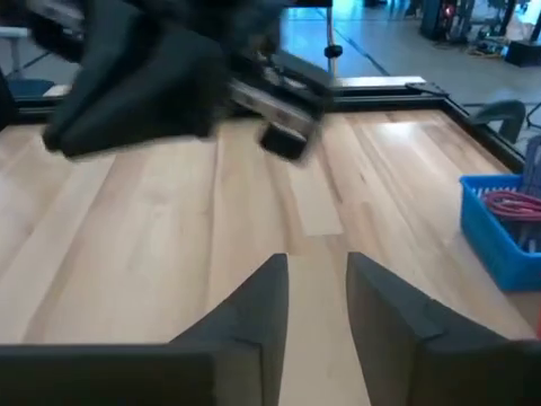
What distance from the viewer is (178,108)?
0.617ft

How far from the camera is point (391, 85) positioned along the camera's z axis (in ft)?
2.324

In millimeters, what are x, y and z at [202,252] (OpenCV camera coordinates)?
(-65, 47, 354)

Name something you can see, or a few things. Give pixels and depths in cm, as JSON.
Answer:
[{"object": "blue basket", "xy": [538, 230], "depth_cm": 29.9}]

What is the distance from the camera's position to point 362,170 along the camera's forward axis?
0.471 m

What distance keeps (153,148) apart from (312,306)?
1.115 feet

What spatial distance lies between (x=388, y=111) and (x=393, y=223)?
1.024ft

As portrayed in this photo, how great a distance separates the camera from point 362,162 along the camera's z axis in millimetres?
487

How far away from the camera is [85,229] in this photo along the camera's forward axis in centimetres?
38.5

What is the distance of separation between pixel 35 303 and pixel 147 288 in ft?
0.293

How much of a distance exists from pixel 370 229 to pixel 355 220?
0.020 metres

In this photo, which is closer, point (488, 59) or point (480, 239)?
point (480, 239)

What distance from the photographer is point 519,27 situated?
12.935 ft

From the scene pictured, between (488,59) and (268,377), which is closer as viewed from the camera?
(268,377)

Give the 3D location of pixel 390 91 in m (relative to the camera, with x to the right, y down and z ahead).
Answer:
(0.222, -0.204, 0.665)

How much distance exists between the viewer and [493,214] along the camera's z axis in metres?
0.310

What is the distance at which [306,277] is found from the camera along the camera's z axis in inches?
12.85

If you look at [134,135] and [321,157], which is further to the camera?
[321,157]
